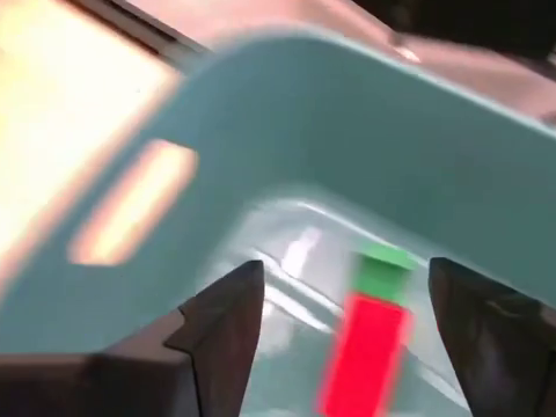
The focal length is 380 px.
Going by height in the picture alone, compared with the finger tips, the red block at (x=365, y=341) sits lower.
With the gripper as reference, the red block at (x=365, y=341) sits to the right.
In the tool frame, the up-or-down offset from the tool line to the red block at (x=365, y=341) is 2.3 inches down.
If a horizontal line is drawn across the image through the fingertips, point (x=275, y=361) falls below it.
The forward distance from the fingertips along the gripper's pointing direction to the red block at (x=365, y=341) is 1.7 inches.
